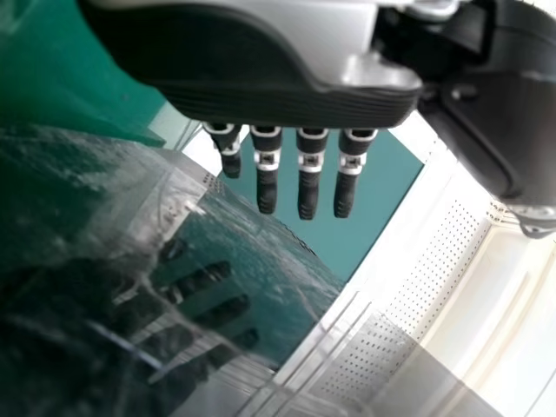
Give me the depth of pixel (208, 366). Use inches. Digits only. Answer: 2.8
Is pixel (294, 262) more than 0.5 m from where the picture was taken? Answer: No.
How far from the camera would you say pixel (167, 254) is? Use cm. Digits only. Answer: 11.7
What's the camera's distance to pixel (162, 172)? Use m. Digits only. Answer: 0.249
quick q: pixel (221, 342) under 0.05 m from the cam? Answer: No.
